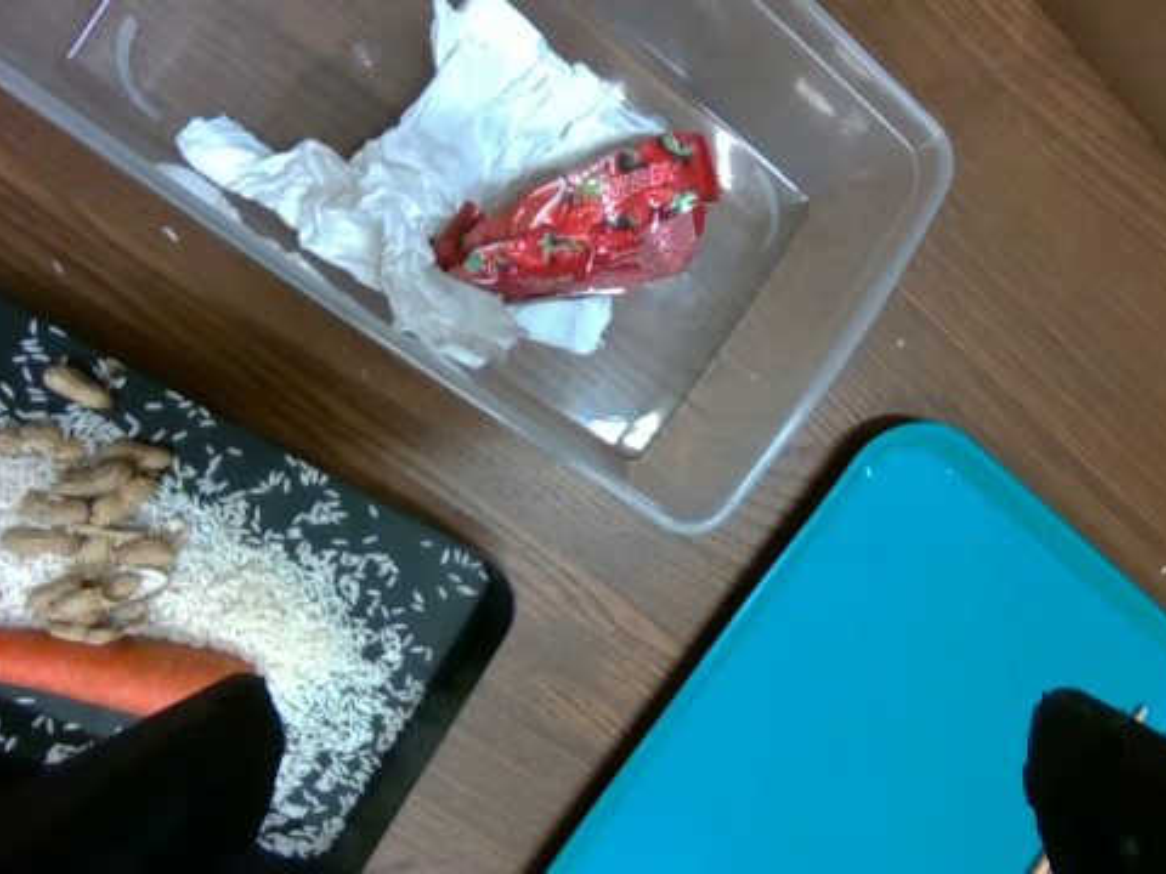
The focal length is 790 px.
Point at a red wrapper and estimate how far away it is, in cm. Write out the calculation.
Pixel: (596, 234)
Endpoints: (459, 279), (718, 187)
Apparent span = √((718 − 459)² + (279 − 187)²) = 275 px
Physical span ≈ 11.4 cm
Depth = focal length × physical span ÷ apparent span = 790 × 11.4 ÷ 275 = 32.7 cm
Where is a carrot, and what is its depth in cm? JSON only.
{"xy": [127, 676], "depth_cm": 32.0}
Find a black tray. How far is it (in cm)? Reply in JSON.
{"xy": [462, 620], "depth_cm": 37.0}
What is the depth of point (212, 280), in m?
0.331
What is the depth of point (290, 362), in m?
0.342
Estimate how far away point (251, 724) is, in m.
0.090
